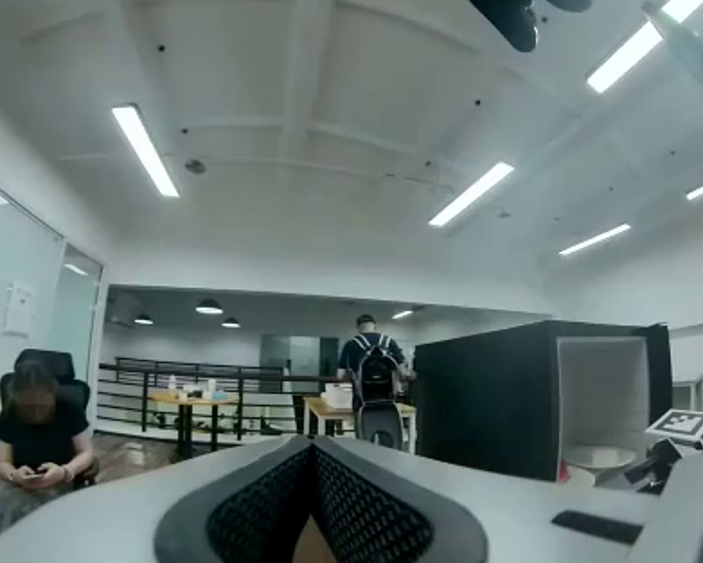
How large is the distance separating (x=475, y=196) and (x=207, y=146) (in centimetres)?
319.6

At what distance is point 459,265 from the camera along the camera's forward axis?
483.2 cm

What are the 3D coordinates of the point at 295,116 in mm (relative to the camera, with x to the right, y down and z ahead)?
(-572, -1875, 2794)

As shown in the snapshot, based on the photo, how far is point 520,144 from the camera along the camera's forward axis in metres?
3.027

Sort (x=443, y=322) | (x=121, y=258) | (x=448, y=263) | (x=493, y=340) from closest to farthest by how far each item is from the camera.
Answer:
(x=493, y=340), (x=121, y=258), (x=448, y=263), (x=443, y=322)

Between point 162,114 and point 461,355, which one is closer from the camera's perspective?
point 461,355

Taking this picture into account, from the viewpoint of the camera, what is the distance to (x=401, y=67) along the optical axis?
2.301 m

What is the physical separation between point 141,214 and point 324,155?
2.804 metres

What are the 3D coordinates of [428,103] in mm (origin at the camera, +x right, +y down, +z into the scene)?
(864, -1899, 2675)

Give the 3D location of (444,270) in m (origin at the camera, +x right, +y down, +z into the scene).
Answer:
(1.621, -0.197, 4.700)

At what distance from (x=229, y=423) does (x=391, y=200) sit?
164.09 inches

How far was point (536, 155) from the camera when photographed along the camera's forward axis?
3132 mm

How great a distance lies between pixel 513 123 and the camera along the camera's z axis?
2761 millimetres

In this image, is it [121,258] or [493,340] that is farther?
[121,258]

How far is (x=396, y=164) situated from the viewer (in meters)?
3.550

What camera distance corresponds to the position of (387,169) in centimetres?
363.4

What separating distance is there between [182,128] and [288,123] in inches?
50.57

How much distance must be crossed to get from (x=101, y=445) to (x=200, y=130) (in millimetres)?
3998

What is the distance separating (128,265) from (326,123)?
10.722ft

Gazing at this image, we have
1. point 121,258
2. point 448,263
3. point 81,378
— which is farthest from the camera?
point 448,263

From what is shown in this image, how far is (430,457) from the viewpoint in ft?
1.667

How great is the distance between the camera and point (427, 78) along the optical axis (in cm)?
239.7

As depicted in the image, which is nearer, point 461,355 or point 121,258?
point 461,355
